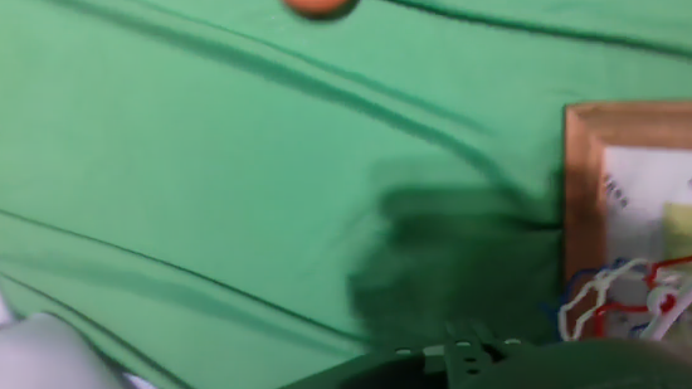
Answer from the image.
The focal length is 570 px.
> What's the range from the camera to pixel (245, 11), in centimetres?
38.3 centimetres.
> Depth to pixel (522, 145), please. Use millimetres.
403 millimetres.
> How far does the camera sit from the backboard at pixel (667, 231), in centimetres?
34.2 centimetres.
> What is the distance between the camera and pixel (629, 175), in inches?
14.3 inches.
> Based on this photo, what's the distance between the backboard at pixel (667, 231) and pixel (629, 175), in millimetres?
43 millimetres.
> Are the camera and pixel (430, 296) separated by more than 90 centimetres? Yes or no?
No.
